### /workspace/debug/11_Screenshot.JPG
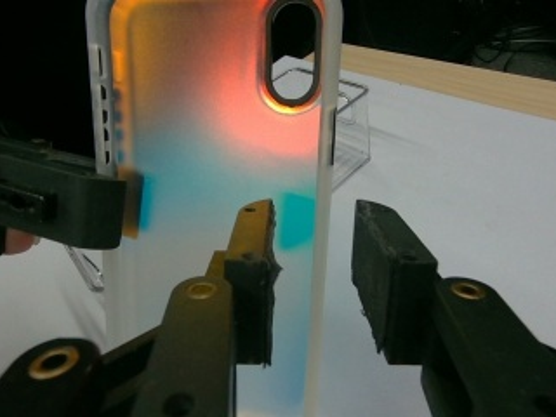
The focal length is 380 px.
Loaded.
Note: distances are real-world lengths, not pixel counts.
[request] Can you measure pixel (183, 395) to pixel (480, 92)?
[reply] 47.0 cm
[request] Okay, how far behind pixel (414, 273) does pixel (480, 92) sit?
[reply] 34.8 cm
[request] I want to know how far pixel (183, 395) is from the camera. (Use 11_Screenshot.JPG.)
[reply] 4.5 cm
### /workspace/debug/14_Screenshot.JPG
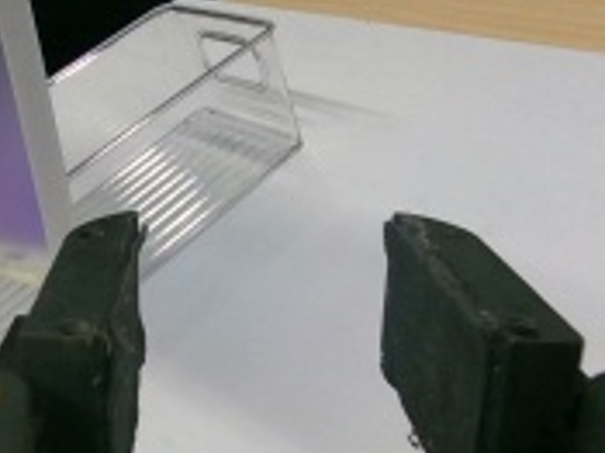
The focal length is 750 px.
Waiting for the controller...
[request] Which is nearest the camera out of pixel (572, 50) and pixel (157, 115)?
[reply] Pixel (157, 115)
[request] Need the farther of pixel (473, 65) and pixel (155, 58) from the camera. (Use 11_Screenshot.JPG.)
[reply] Pixel (473, 65)
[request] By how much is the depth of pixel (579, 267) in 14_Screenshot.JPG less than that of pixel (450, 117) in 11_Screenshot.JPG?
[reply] 6.6 cm
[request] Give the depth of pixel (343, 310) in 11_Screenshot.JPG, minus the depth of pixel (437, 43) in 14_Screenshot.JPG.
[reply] -20.8 cm
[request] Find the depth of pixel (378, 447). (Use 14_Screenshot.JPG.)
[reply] 26.6 cm
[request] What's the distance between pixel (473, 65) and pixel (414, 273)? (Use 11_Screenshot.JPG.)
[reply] 178.2 cm
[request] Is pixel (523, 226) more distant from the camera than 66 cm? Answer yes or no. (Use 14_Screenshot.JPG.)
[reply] No
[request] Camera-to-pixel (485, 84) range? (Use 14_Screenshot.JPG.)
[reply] 42.0 cm
